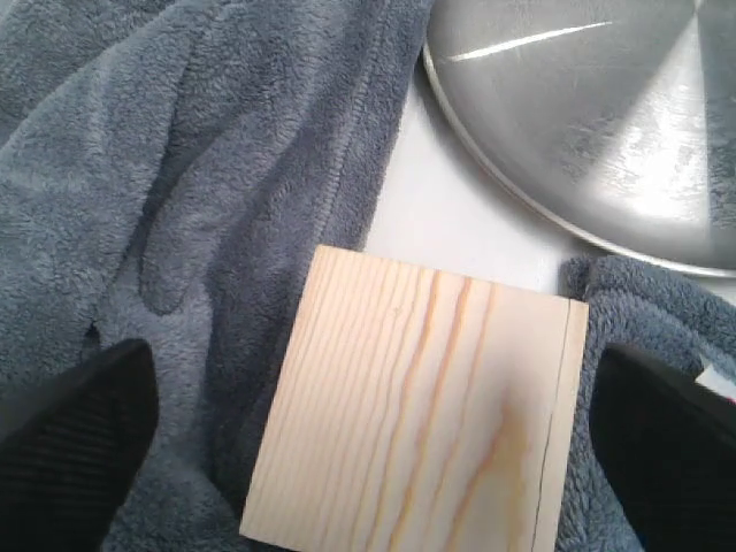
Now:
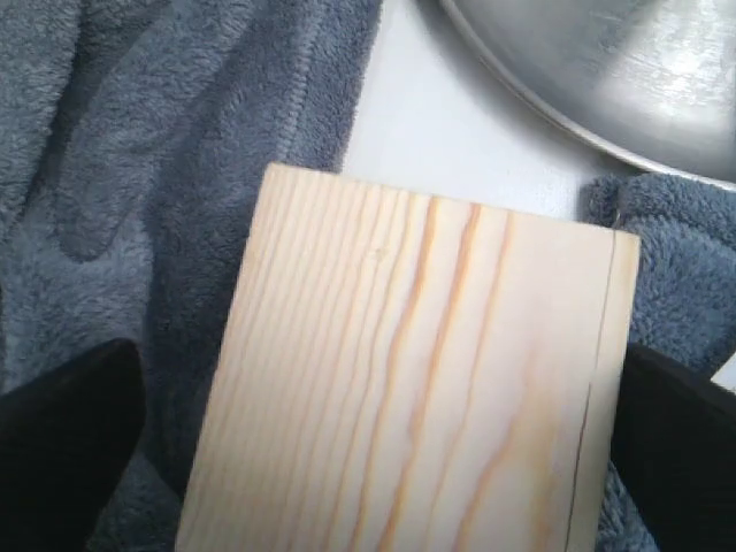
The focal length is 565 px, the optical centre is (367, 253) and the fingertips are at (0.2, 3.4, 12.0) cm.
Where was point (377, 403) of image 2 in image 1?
[392, 425]
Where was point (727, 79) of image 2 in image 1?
[681, 180]
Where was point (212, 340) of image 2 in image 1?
[256, 383]
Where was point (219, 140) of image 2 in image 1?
[268, 221]
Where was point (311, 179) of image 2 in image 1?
[348, 256]
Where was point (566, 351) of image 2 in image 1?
[534, 389]
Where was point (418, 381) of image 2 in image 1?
[423, 408]
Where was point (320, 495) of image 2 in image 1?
[349, 493]
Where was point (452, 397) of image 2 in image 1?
[449, 420]
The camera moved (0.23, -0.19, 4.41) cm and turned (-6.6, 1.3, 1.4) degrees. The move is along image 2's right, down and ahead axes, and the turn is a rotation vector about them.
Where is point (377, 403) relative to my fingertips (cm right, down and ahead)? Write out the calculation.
Match in image 1: (392, 425)
Lens distortion: small
Corrected for the turn = (392, 425) rotated by (6.6, -1.3, -1.4) degrees = (382, 355)
Parallax in y = 355 - 403 = -48 px
Pixels from centre = 355 - 253 = 102 px
Depth = (focal length · move down - pixels from centre · move ahead) / parallax = (565 · (-0.19) - 102 · 4.41) / (-48) = (-107.35 - 449.82) / (-48) = -557.17 / (-48) = 11.6 cm
Right of the camera = (x - centre x) · depth / focal length = (377 - 367) · 11.6 / 565 = 0.2 cm
Down from the camera = (y - centre y) · depth / focal length = (403 - 253) · 11.6 / 565 = 3.1 cm
From the fingertips = (right, down, depth) - fingertips = (0.2, 3.1, 11.6) - (0.2, 3.4, 12.0) = (0.0, -0.3, -0.4) cm
Is that point where the fingertips would close? yes
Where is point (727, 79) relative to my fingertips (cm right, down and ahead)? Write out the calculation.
Match in image 1: (681, 180)
Lens distortion: small
Corrected for the turn = (681, 180) rotated by (6.6, -1.3, -1.4) degrees = (669, 106)
Parallax in x = 669 - 727 = -58 px
Pixels from centre = 669 - 367 = 302 px
Depth = (focal length · move right - pixels from centre · move ahead) / parallax = (565 · 0.23 - 302 · 4.41) / (-58) = (129.95 - 1331.82) / (-58) = -1201.87 / (-58) = 20.7 cm
Right of the camera ≈ 13.0 cm
Down from the camera ≈ -6.3 cm
From the fingertips = (right, down, depth) - fingertips = (13.0, -6.3, 20.7) - (0.2, 3.4, 12.0) = (12.8, -9.7, 8.7) cm
Is that point where the fingertips would close? no
